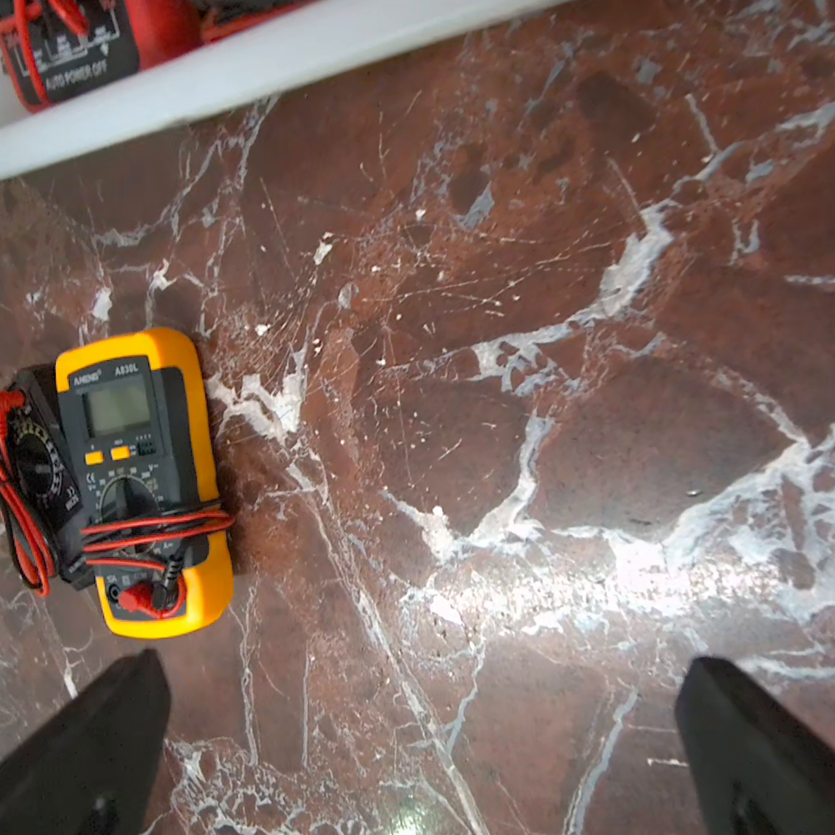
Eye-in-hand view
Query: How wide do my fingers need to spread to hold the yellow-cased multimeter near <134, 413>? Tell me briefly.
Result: For the yellow-cased multimeter near <134, 413>, the width is 6.8 cm.
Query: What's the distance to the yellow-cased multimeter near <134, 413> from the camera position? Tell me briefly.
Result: The yellow-cased multimeter near <134, 413> is at a depth of 27.9 cm.
